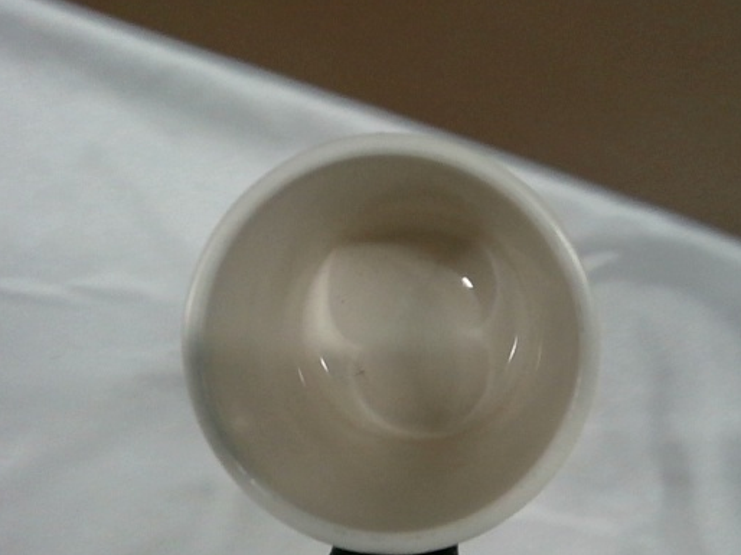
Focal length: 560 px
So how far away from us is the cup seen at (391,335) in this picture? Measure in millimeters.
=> 193 millimeters
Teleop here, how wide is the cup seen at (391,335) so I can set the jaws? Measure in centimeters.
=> 9.2 centimeters
